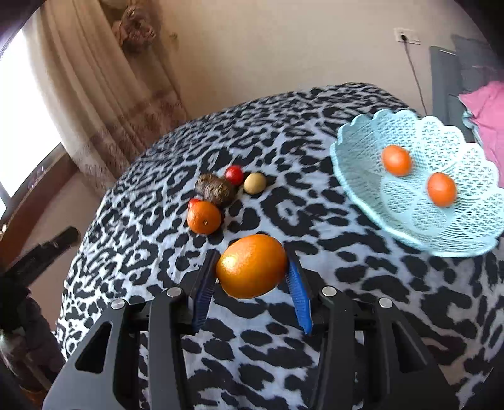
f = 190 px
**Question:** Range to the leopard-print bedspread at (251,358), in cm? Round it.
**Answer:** 12

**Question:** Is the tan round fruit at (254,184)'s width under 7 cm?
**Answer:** yes

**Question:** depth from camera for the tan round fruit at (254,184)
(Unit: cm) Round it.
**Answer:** 24

